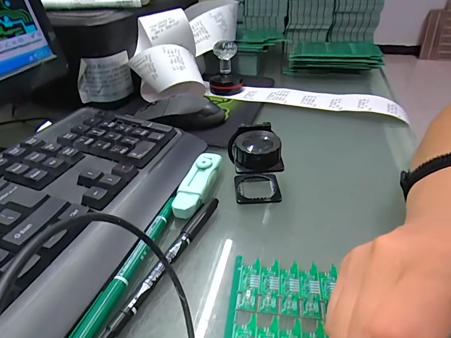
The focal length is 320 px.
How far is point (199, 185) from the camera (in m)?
0.288
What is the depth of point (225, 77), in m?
0.477
